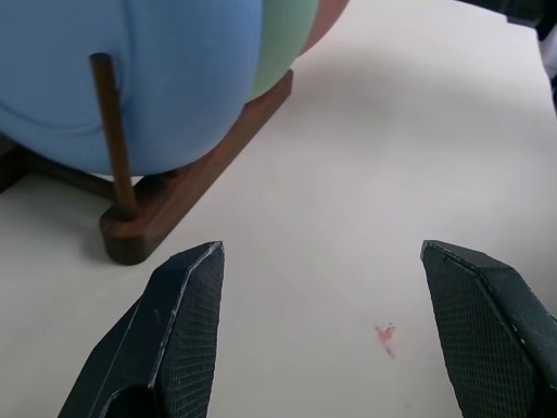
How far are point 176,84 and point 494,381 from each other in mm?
138

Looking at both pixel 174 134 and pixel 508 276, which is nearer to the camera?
pixel 508 276

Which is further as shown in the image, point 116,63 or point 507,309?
point 116,63

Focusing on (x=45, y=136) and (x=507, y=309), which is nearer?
(x=507, y=309)

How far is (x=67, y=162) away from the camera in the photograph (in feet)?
0.701

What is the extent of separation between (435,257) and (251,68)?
0.357 feet

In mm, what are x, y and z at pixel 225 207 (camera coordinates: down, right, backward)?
(-1, -30, -244)

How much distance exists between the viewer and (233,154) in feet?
0.899

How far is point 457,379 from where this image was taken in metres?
0.084

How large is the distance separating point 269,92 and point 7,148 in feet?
0.560

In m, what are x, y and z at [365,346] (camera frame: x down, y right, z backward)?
(0.060, 0.038, -0.183)

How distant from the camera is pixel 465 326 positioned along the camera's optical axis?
7.9 centimetres

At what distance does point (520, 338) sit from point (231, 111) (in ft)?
0.474

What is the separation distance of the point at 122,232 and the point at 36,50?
8.2 cm

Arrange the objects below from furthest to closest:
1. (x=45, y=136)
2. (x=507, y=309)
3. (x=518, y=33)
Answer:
(x=518, y=33), (x=45, y=136), (x=507, y=309)

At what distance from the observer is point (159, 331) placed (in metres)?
0.065

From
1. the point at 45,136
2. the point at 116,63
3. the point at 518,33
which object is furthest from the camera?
the point at 518,33

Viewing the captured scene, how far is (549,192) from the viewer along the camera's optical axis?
29.2cm

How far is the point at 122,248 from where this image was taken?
0.200m

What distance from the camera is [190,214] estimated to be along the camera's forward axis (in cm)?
23.7

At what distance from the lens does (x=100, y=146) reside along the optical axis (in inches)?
7.60

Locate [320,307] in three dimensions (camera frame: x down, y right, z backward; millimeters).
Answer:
(46, 20, -197)

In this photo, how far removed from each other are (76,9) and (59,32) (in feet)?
0.048
